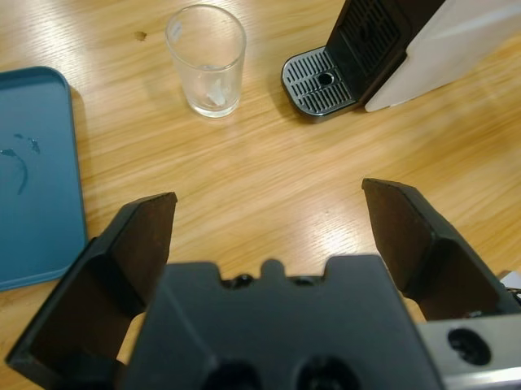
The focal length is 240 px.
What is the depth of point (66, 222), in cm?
25.1
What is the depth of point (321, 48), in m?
0.303
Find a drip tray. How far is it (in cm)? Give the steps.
Position in the image: (317, 89)
Opposite edges: (298, 54), (331, 113)
Apparent size = sqrt((331 - 298)^2 + (113 - 54)^2) = 68 px
Physical size: about 8.4 cm
Distance = focal length * physical size / apparent size = 240 * 8.4 / 68 = 29.6 cm
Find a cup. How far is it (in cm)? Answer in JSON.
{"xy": [205, 36], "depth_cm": 25.8}
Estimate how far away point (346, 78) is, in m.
0.296
